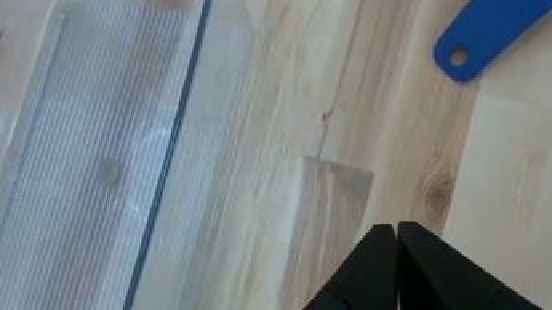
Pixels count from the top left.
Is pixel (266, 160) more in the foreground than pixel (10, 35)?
yes

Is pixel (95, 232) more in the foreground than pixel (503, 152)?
no

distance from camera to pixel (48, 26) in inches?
around 13.2 in

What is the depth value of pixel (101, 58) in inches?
around 12.8 in

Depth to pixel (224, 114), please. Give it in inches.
around 12.0 in

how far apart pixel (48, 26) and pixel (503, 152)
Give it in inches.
around 11.0 in

